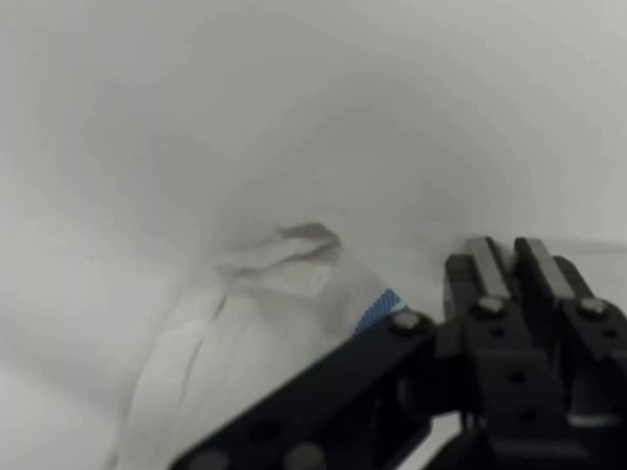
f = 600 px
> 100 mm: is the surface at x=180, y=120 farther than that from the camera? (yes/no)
Yes.
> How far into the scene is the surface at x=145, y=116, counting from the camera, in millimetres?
Maybe 221 mm.
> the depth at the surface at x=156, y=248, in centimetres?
Approximately 23.6 cm.
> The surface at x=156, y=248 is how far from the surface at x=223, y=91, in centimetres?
Around 6.4 cm.
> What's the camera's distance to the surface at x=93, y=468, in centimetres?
Somewhere near 26.0 cm.
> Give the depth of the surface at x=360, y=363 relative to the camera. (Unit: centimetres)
Looks like 10.9 cm.
